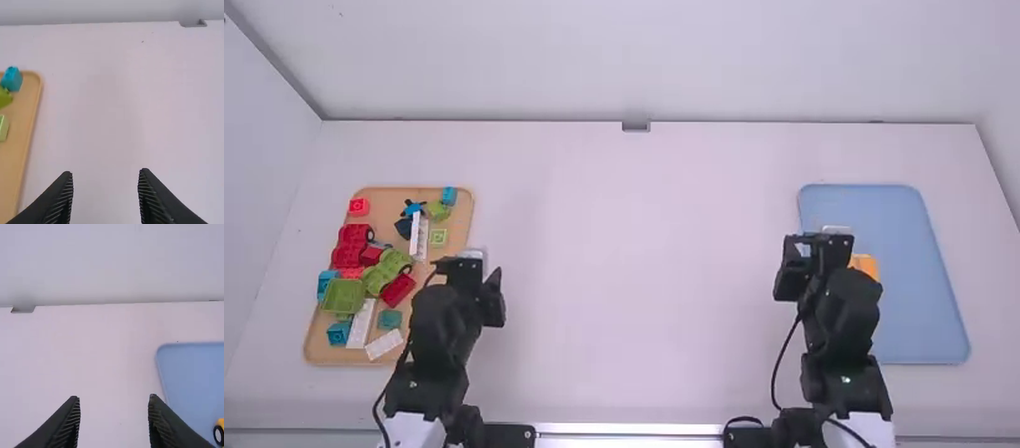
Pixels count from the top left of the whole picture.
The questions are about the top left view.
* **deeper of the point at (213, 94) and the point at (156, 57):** the point at (156, 57)
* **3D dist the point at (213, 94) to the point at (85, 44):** 276 mm
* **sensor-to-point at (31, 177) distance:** 230 mm
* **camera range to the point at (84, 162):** 244 mm
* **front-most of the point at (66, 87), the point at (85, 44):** the point at (66, 87)
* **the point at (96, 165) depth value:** 243 mm
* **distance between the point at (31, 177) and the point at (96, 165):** 86 mm
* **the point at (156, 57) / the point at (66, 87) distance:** 195 mm
